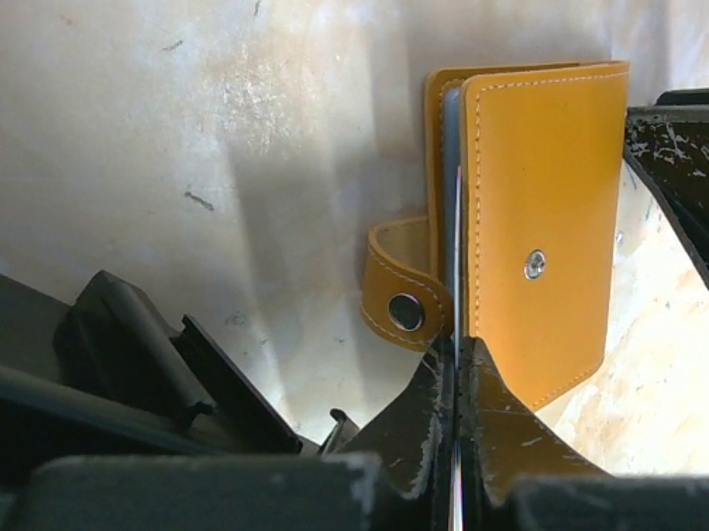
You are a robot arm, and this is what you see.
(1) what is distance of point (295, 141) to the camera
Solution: Close to 15 cm.
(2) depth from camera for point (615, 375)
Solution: Around 25 cm.
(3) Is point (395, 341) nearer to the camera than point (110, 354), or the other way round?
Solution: It's point (110, 354).
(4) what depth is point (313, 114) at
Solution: Close to 15 cm.
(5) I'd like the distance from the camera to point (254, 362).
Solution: 16 cm, roughly.
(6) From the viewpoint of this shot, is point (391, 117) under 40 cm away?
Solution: yep
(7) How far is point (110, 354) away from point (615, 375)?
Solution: Roughly 21 cm in a straight line.
